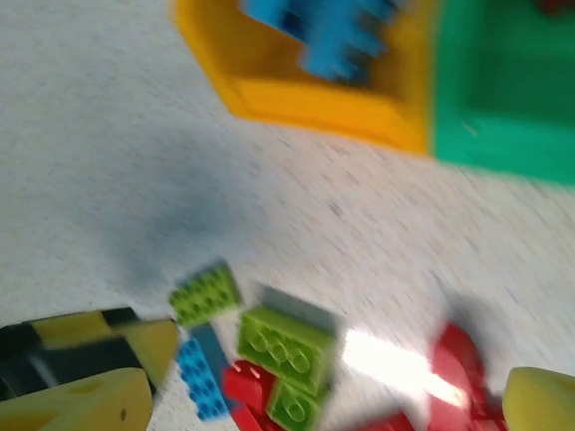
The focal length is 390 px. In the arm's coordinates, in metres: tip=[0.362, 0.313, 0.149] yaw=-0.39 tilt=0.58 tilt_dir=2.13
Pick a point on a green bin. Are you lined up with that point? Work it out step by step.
Green bin: at (528, 109)
Going straight down, the gripper lands at: (443, 274)
Error right in the image ≈ 0.039 m
Error up in the image ≈ 0.082 m
Image right, in the arm's axes = (cos(yaw), sin(yaw)) = (cos(-0.39), sin(-0.39)) = (0.925, -0.380)
Image up, in the arm's axes = (-sin(yaw), cos(yaw)) = (0.380, 0.925)
Move = error right × image right + error up × image up = 0.039 × (0.925, -0.380) + 0.082 × (0.380, 0.925) = (0.067, 0.061) m
Goal = tip + move = (0.362, 0.313) + (0.067, 0.061) = (0.429, 0.374) m
Distance to move = √(0.067² + 0.061²) = 0.091 m
Lined up (within 0.02 m)? 0.091 ≥ 0.02, so no
